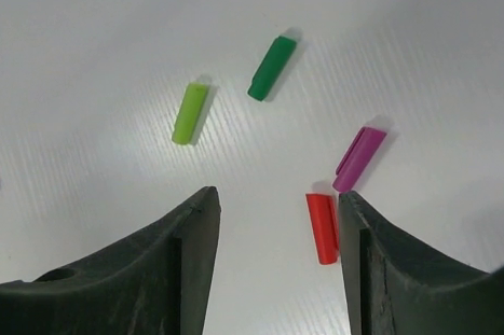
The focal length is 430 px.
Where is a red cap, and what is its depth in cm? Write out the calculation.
Pixel: (322, 205)
Edge pixels: (319, 194), (332, 262)
Span in pixels = sqrt((332 - 319)^2 + (262 - 194)^2) = 69 px
True span ≈ 4.0 cm
Distance from the camera = focal length * true span / span in pixels = 430 * 4.0 / 69 = 24.9 cm
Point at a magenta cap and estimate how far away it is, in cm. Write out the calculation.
Pixel: (369, 138)
Edge pixels: (336, 189), (375, 129)
Span in pixels = sqrt((375 - 336)^2 + (189 - 129)^2) = 72 px
True span ≈ 4.0 cm
Distance from the camera = focal length * true span / span in pixels = 430 * 4.0 / 72 = 23.9 cm
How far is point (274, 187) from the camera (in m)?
0.26
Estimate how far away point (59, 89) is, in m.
0.32
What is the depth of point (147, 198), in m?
0.29
